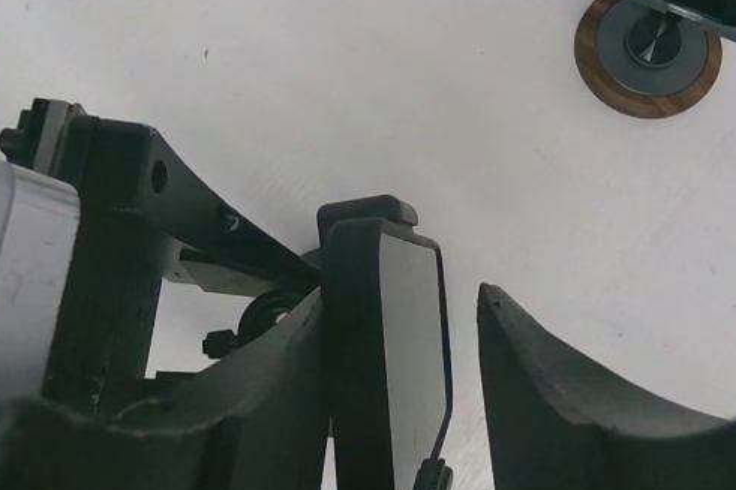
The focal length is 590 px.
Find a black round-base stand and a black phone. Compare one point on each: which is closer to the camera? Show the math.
Black round-base stand: pixel (646, 62), depth ≈ 36.7 cm
Black phone: pixel (384, 282), depth ≈ 12.8 cm
Depths: 12.8 < 36.7
Closer to the camera: black phone
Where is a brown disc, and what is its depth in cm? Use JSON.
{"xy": [610, 92], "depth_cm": 36.8}
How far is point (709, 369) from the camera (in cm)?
34.4
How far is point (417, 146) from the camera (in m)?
0.370
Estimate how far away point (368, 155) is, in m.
0.369
